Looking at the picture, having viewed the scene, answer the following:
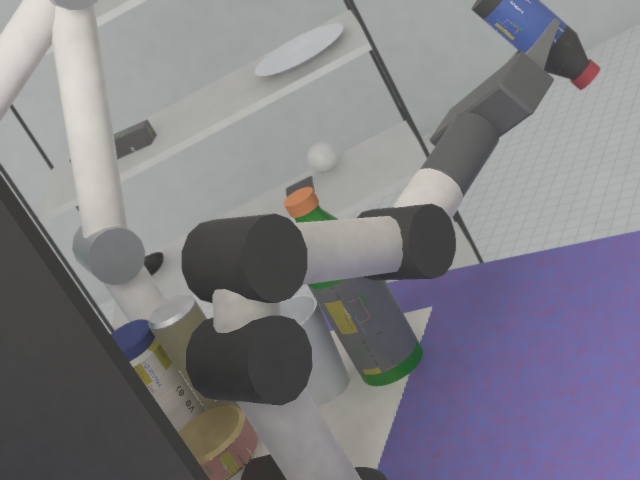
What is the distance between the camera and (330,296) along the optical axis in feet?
3.412

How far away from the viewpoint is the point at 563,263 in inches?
43.92

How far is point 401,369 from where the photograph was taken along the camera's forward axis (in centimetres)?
107.5

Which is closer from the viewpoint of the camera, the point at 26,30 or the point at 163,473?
the point at 163,473

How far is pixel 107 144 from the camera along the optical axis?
1213 mm

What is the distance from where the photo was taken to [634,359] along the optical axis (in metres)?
0.938

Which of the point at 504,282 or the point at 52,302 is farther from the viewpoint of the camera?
the point at 504,282

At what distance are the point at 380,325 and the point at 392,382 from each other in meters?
0.062

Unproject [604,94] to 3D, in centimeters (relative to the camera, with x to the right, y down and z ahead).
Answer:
(90.6, -46.4, 360.3)

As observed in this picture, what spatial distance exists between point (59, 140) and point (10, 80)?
2767mm

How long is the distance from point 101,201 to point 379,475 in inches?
18.90

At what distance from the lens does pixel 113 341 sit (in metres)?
0.570

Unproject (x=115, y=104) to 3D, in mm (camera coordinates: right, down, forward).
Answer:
(-698, -463, 3863)

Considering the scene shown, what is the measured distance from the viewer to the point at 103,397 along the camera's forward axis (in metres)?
0.594

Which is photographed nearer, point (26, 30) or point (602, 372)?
point (602, 372)

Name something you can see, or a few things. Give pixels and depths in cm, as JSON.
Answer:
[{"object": "bottle", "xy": [361, 312], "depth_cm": 104.5}]

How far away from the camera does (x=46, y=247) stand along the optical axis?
54.6cm

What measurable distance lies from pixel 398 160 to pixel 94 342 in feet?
6.054
